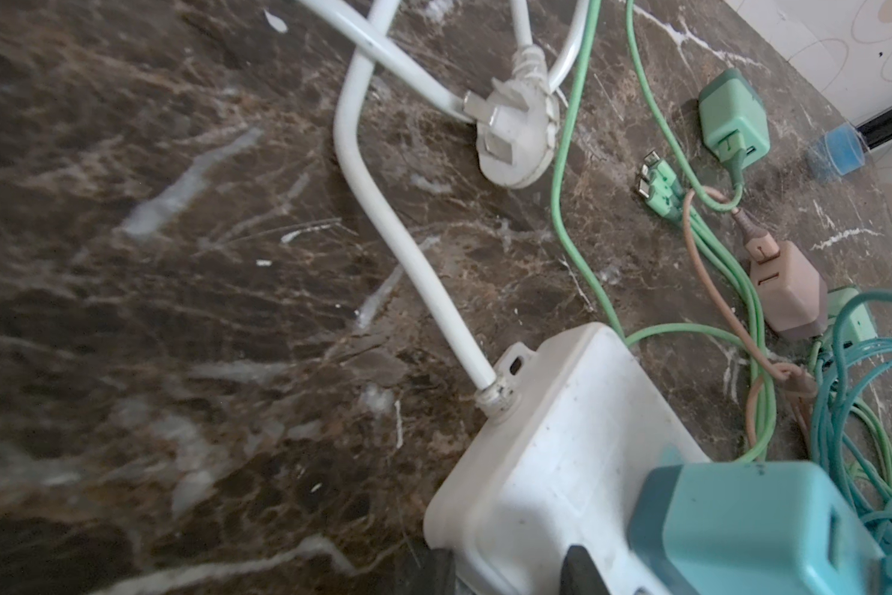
> Rotate this picture by 180°. Which side is the teal socket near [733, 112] on relative to the white power strip, left or right?
left
> Which piece, left or right, would the teal socket land in if the picture were sliced top to bottom at a point between the white power strip and the teal socket?
right
> If the picture loses rows of pixels from its bottom, does the teal socket outlast the white power strip?
yes
